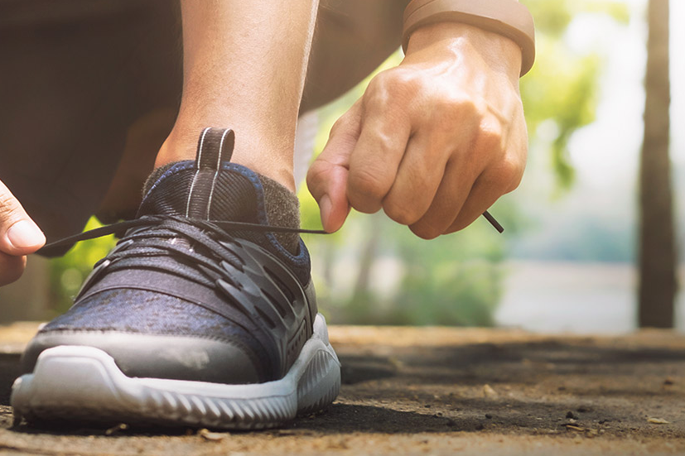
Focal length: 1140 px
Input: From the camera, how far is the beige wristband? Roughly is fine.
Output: around 655 millimeters
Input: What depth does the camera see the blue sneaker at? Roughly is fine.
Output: around 556 millimeters
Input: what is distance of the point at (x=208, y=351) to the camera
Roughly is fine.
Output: around 545 millimeters
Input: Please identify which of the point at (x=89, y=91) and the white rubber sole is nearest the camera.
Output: the white rubber sole
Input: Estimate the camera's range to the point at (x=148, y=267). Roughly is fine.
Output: around 578 millimeters
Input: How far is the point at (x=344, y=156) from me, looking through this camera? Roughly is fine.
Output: around 607 millimeters
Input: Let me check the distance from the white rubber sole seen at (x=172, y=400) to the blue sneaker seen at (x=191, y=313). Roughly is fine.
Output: around 49 millimeters
